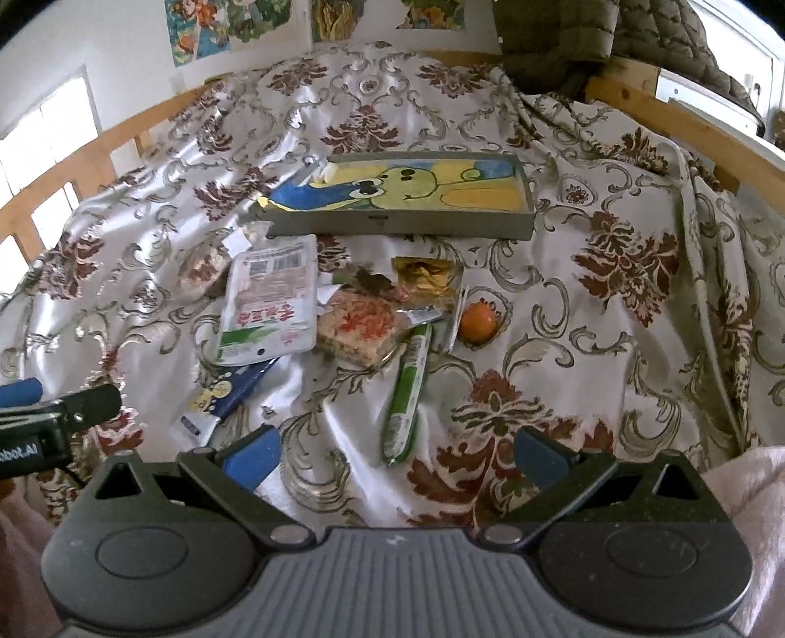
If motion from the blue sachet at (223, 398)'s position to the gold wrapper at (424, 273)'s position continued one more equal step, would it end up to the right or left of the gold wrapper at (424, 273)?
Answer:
Right
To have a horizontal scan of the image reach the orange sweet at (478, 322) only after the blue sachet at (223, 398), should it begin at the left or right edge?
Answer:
Left
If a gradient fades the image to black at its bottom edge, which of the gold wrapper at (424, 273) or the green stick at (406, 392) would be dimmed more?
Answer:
The green stick
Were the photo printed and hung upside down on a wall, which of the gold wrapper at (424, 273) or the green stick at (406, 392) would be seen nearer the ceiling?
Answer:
The green stick
